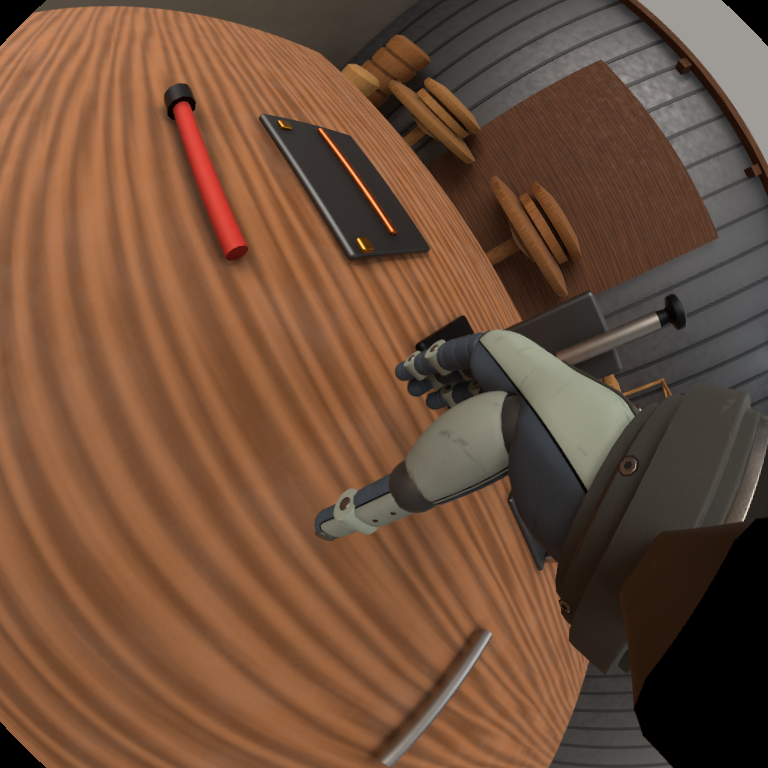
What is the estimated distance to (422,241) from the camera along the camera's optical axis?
350 millimetres

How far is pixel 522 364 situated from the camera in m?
0.084

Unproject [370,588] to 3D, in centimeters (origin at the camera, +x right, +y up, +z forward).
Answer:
(-0.8, -12.8, 16.4)

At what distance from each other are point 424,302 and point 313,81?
51.8 centimetres

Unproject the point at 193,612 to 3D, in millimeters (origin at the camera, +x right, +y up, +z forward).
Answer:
(-87, -105, 94)

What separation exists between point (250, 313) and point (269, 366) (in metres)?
0.036

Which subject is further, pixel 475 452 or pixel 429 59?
pixel 429 59

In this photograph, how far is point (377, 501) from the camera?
0.098m

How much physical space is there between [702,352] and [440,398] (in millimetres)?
3039

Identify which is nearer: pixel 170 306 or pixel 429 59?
pixel 170 306

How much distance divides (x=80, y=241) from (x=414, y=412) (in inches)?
10.46

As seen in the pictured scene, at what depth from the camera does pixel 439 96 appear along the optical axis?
1.447m

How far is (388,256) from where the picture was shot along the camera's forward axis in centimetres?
30.1

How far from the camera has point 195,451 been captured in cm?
12.6

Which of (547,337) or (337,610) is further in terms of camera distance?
(547,337)

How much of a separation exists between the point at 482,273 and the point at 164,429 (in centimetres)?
52.4

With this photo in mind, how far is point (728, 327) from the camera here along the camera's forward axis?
1.368 m

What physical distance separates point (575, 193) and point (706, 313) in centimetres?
149.3

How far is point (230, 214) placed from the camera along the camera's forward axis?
0.160 m

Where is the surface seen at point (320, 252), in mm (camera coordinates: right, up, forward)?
(-52, 107, 232)

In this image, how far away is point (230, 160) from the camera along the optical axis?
0.627 feet

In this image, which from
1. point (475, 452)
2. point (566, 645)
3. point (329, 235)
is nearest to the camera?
point (475, 452)

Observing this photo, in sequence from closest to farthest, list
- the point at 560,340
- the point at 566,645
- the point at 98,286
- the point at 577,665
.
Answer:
the point at 98,286 → the point at 560,340 → the point at 566,645 → the point at 577,665
